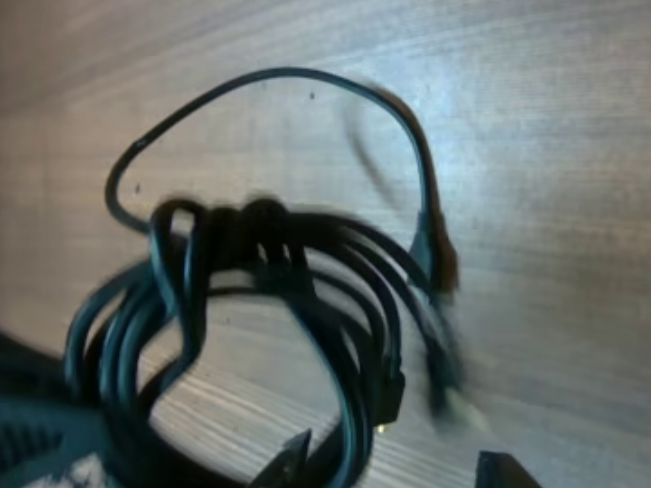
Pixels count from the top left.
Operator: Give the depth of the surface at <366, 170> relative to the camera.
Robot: Roughly 359 millimetres from the viewpoint.
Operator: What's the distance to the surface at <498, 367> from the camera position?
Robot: Roughly 296 millimetres from the viewpoint.
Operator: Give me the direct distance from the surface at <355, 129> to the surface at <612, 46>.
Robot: It comes to 158 millimetres.
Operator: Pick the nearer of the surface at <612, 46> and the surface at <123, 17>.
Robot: The surface at <612, 46> is the nearer one.
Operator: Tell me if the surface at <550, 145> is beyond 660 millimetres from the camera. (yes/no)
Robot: no
